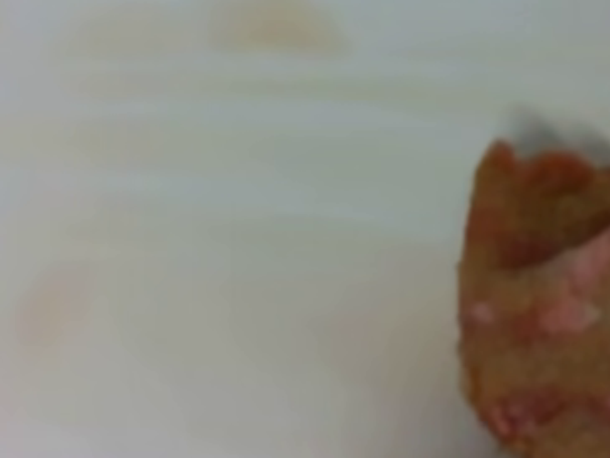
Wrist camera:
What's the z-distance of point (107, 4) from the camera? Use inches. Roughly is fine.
6 in
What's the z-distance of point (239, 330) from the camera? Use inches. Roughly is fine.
6 in
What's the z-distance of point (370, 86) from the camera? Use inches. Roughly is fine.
6 in
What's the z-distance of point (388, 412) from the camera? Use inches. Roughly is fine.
6 in
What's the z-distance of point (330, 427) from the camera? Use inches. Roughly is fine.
6 in
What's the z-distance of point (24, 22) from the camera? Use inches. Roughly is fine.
7 in
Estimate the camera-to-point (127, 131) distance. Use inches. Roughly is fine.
6 in
